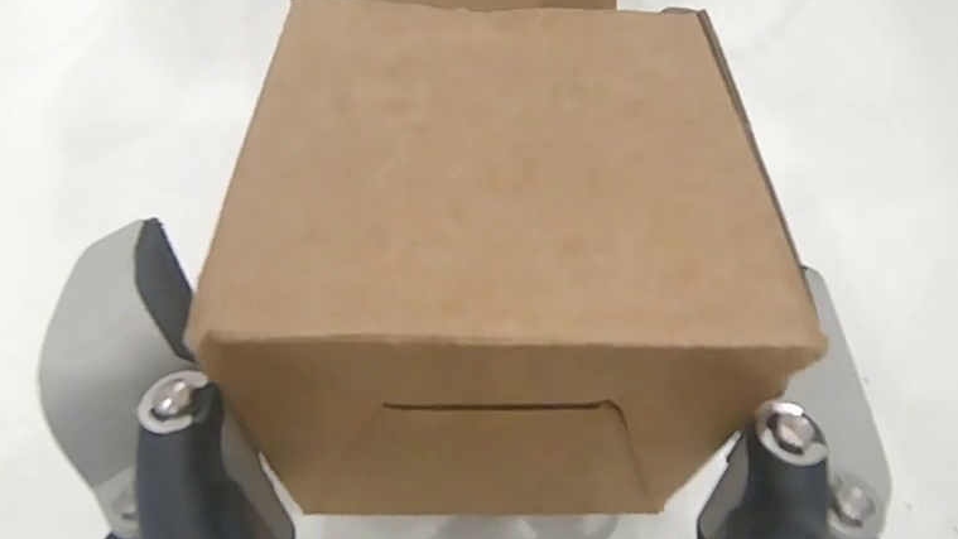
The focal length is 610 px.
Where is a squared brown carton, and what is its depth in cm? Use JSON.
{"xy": [502, 268], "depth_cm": 8.5}
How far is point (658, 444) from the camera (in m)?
0.105
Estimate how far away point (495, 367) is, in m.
0.084
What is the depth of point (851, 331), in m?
0.175
